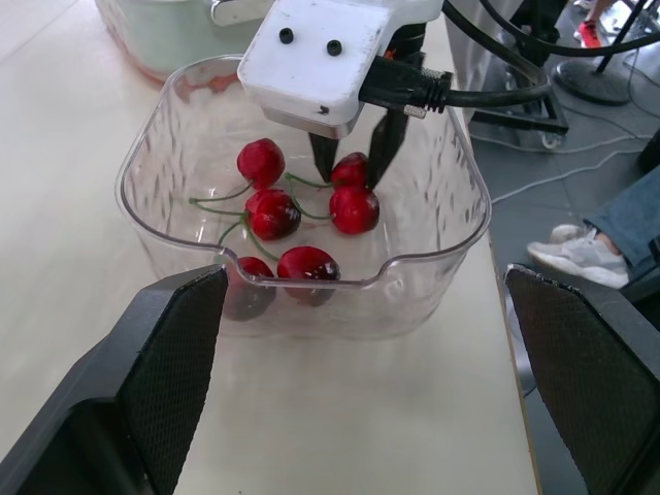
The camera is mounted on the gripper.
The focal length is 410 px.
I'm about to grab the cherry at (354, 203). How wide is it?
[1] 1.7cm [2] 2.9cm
2
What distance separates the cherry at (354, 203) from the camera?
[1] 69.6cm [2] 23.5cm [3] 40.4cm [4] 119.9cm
2
